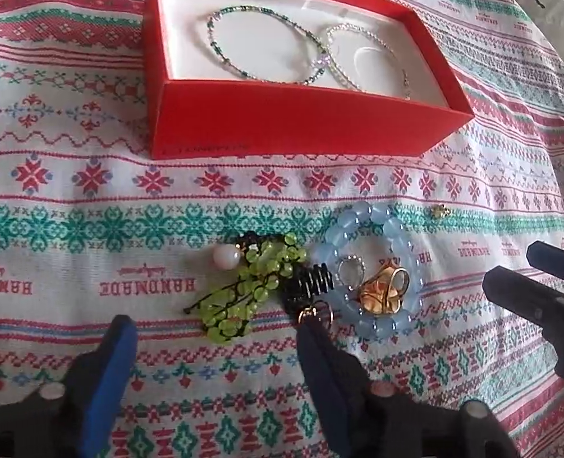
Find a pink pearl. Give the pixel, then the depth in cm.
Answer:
(227,256), 14.7 cm

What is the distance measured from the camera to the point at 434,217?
8.39 inches

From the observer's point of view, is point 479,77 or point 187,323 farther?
point 479,77

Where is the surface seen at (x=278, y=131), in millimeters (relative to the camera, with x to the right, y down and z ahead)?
(-1, -45, 155)

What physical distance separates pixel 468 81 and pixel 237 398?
354 mm

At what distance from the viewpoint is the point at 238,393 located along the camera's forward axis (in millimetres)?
130

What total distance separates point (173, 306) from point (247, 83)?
93 millimetres

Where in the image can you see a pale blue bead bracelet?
[384, 326]

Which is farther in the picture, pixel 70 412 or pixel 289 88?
pixel 289 88

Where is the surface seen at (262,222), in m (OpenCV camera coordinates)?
(-0.009, -0.003, 0.162)

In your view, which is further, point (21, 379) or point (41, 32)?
point (41, 32)

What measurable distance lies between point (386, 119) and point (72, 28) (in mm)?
179

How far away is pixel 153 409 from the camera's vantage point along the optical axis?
0.114m

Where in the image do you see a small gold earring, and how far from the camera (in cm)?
(441, 211), 21.8 cm

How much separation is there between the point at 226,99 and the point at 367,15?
141 mm

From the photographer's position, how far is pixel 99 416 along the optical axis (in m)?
0.066

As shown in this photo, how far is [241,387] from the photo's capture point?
0.132 m

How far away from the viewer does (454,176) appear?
0.762ft

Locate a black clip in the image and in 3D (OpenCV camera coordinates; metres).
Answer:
(311,285), at (0.014, 0.025, 0.155)

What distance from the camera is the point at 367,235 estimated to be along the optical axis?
0.607 ft

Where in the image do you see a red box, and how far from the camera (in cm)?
(301,123), 15.2 cm

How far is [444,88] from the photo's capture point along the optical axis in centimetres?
19.5
